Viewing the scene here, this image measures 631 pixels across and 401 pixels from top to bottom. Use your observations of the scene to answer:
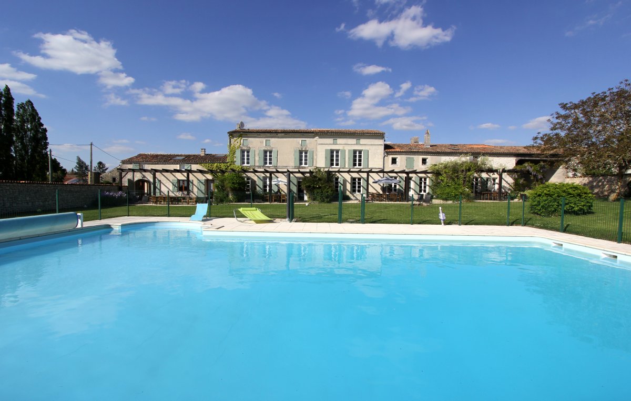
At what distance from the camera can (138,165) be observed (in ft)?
85.9

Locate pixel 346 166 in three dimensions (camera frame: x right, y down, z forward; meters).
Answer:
(2.65, -2.88, 25.66)

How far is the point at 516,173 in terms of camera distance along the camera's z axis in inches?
968

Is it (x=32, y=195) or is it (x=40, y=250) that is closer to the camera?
(x=40, y=250)

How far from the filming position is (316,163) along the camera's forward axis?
25609 millimetres

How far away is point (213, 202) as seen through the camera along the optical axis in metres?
20.7

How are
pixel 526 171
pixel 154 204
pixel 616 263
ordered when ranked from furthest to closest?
1. pixel 526 171
2. pixel 154 204
3. pixel 616 263

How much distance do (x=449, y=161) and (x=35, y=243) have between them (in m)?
24.4

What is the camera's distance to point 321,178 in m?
22.6

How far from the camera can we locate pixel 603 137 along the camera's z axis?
1931 cm

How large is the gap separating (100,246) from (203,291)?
568cm

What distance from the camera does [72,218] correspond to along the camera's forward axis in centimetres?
992

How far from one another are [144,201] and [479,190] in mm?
26320

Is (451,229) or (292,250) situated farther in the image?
(451,229)

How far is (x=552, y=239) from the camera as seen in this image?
359 inches

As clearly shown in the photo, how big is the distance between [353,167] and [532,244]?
1719 cm

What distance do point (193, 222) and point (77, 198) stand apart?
1012 centimetres

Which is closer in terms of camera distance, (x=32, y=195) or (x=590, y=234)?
(x=590, y=234)

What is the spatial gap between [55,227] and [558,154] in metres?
31.6

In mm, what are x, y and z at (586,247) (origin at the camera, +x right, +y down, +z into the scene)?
(7198, 1252, 8047)

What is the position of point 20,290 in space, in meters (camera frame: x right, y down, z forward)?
(-5.02, 1.54, 5.15)

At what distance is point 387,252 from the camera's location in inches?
327

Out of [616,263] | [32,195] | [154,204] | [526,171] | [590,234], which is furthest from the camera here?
[526,171]
